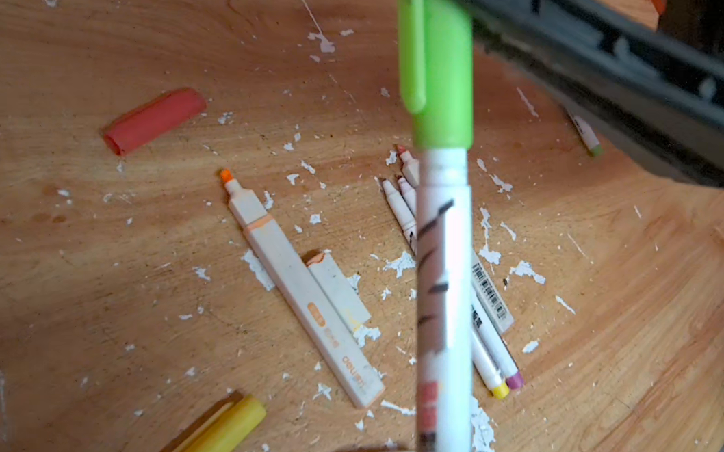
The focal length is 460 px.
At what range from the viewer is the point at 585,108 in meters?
0.091

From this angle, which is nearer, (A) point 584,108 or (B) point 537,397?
(A) point 584,108

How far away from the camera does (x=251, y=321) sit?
212 mm

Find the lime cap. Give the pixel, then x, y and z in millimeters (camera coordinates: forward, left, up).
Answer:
[437,73], at (73, -12, 23)

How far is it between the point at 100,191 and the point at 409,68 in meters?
0.173

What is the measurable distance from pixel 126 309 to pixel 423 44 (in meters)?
0.167

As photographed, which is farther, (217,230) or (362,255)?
(362,255)

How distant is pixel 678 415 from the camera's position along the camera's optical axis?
0.311m

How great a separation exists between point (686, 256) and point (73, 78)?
1.534ft

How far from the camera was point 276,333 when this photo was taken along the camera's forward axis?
8.42 inches

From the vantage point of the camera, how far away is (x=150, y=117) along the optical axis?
215mm

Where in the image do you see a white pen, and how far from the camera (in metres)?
(445,264), 0.071 metres

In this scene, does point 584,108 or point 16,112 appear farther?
point 16,112

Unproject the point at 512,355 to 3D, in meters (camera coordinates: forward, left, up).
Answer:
(0.266, -0.091, -0.072)

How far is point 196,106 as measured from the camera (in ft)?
0.741

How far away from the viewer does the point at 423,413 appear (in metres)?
0.073

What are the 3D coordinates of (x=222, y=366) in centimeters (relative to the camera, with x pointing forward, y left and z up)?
(20.1, 5.5, -5.4)

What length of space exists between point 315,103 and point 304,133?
0.021 meters

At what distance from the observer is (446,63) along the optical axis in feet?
0.238
